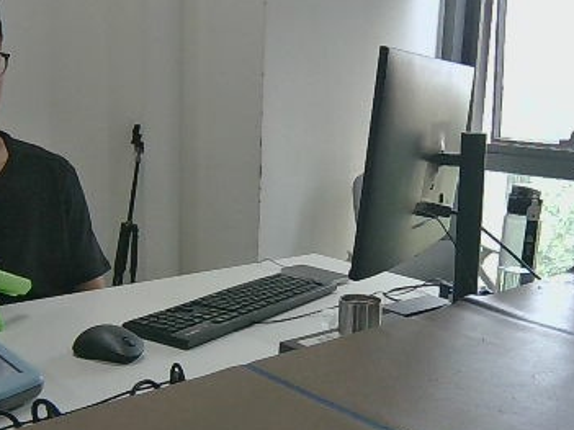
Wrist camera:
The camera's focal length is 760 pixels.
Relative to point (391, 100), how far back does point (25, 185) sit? 0.305 meters
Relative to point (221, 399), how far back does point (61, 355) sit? 0.335 meters
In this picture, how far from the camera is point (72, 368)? 1.008 meters
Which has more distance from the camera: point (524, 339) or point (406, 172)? point (406, 172)
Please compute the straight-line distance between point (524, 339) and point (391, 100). 0.370 meters
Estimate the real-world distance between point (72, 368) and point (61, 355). 0.055 meters
